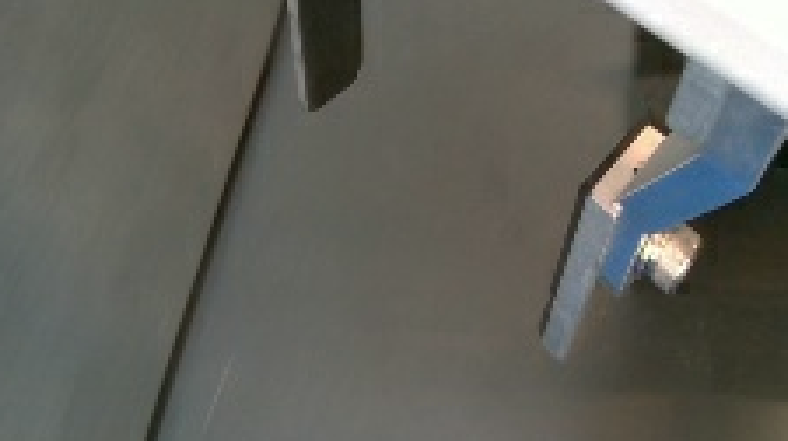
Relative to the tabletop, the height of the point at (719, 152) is 13.0 centimetres.
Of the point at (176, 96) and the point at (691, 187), the point at (691, 187) is higher.
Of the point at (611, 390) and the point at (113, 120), the point at (611, 390) is lower.
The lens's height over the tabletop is 21.4 centimetres.
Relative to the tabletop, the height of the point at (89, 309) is 3.8 centimetres.
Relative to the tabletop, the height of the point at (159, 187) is 3.0 centimetres.
